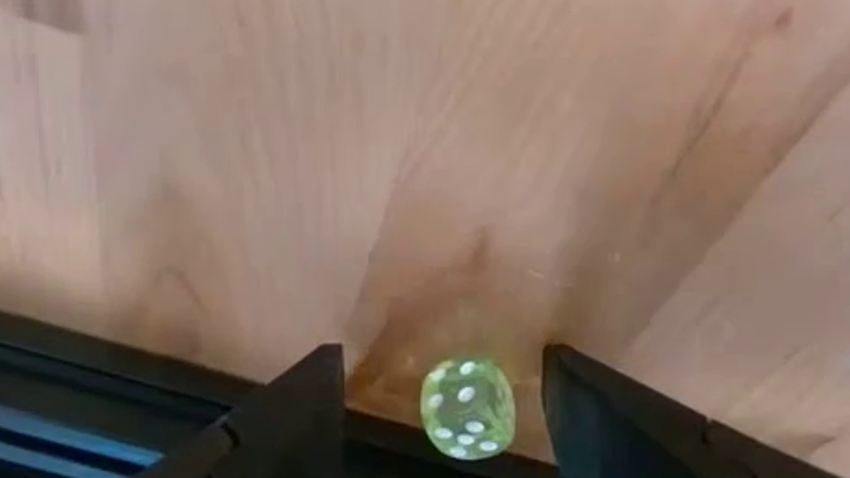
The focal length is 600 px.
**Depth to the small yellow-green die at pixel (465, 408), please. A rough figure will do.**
About 4 inches.

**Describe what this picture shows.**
A translucent yellow-green die with white dots sits between two black gripper fingers, with a light wooden surface and a dark edge in view.

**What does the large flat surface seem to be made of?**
Light brown wood

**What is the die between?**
The die is between the two black gripper fingers.

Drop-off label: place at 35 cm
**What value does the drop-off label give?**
The drop-off label gives 35 cm.

